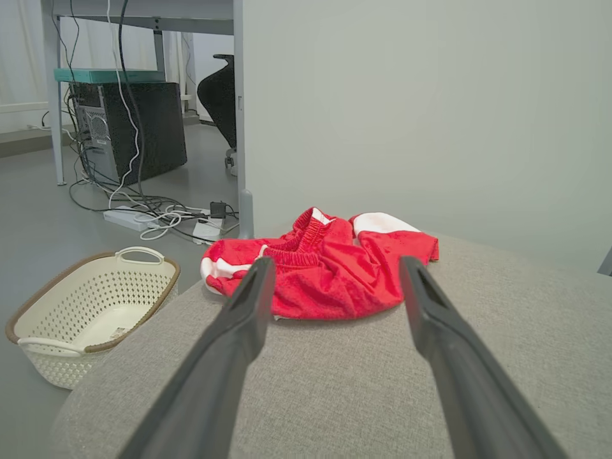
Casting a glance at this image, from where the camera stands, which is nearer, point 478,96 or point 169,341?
point 169,341

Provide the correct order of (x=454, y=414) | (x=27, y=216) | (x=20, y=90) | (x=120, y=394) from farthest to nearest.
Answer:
(x=20, y=90) → (x=27, y=216) → (x=120, y=394) → (x=454, y=414)

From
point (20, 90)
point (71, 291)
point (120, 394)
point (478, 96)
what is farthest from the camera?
point (20, 90)

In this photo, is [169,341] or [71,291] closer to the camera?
[169,341]

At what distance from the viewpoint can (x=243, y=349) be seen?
0.074m

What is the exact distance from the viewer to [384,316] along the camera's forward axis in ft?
0.988

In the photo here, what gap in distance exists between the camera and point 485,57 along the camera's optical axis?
0.607 m

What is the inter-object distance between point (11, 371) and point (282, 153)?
77.7cm

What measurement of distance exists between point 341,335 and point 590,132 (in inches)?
26.70

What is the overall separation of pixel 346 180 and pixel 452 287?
54.6 centimetres

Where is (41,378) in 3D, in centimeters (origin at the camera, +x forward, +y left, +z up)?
(65.7, 53.3, -30.1)

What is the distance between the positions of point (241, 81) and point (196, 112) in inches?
113.43

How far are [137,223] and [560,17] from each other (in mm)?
1419

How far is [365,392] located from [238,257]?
21.0 cm

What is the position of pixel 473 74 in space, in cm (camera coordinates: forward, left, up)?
(62.7, -35.2, 32.9)

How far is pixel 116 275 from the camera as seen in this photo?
2.747ft

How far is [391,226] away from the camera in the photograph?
1.347 ft

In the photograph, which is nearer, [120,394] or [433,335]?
[433,335]

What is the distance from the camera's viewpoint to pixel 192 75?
3330mm

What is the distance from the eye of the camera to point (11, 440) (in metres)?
0.543

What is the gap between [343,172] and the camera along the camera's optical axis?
843 mm

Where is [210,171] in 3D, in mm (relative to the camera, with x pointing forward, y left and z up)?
(2055, 587, 359)

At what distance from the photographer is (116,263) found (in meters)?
0.830
